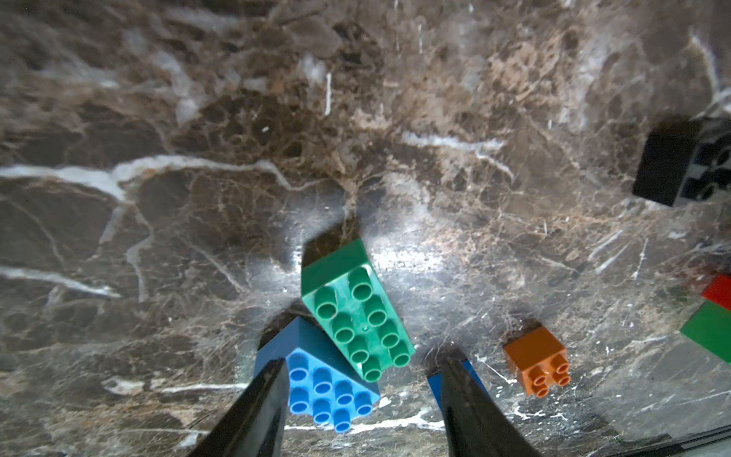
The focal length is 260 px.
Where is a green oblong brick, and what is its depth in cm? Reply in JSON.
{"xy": [356, 317], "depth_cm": 11.2}
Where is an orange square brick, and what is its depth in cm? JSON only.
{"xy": [537, 360], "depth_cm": 16.6}
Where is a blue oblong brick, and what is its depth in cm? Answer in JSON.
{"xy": [328, 391], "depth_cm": 12.5}
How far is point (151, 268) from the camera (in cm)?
10.6
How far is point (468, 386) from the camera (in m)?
0.078
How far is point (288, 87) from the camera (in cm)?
8.8
